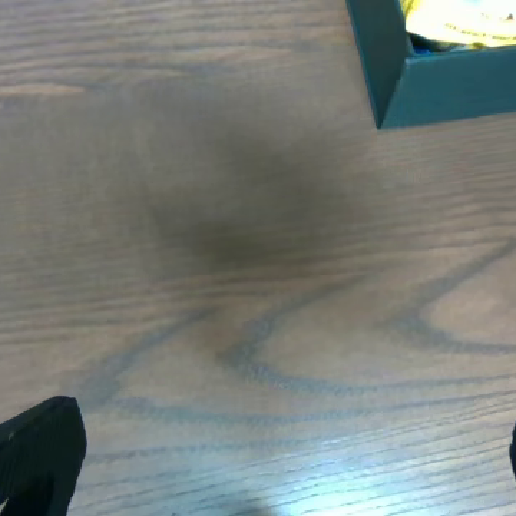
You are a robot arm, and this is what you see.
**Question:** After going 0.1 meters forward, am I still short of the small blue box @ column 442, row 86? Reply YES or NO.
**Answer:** YES

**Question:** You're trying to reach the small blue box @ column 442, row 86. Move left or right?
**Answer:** right

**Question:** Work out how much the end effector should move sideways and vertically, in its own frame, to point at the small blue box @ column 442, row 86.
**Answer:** right: 0.095 meters and up: 0.040 meters

